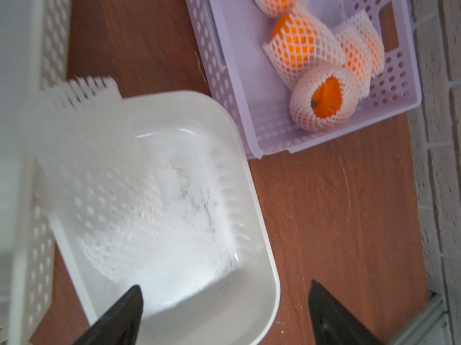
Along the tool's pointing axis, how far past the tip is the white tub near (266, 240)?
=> Around 3.7 in forward.
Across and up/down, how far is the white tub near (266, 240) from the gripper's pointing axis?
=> Go 1.6 in right and 2.4 in down.
